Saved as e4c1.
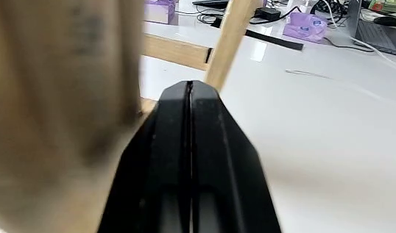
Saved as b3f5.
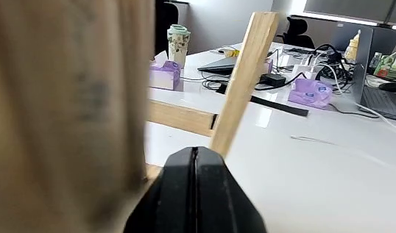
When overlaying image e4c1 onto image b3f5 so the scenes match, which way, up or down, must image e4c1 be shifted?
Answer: down
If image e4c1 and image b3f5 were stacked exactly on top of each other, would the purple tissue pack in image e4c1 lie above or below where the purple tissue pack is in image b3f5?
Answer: above
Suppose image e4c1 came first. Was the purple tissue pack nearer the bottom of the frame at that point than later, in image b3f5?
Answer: no
